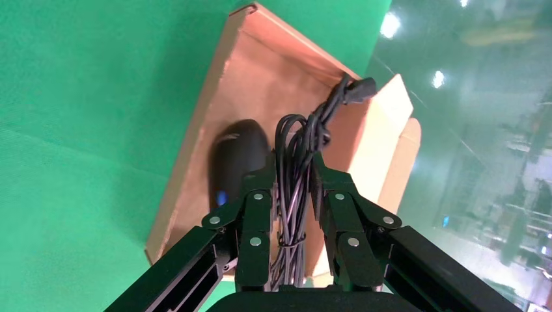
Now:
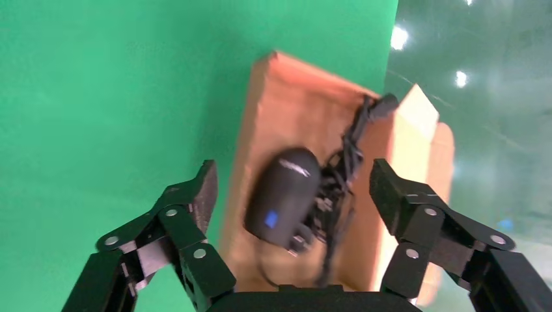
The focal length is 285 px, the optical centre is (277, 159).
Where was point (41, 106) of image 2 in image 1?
out of view
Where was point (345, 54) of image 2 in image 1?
[333, 26]
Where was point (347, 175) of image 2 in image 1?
[307, 156]
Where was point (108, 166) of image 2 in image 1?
[31, 100]
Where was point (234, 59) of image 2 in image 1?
[208, 3]
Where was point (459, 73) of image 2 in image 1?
[438, 73]
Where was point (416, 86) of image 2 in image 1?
[397, 76]
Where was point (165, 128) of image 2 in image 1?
[111, 67]
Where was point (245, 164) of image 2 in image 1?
[201, 126]
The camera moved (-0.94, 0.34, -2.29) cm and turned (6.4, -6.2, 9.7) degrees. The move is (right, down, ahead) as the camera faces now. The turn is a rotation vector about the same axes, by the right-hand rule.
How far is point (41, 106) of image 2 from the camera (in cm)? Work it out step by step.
Match in image 1: out of view, so can't triangulate
Depth ≈ 22.0 cm
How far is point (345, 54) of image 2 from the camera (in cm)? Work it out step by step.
Match in image 1: (333, 26)
Lens distortion: small
Without the rotation = (333, 26) rotated by (-6.4, 6.2, -9.7) degrees = (342, 51)
Disparity in x = 342 − 345 = -3 px, too small to triangulate
Depth ≈ 37.9 cm
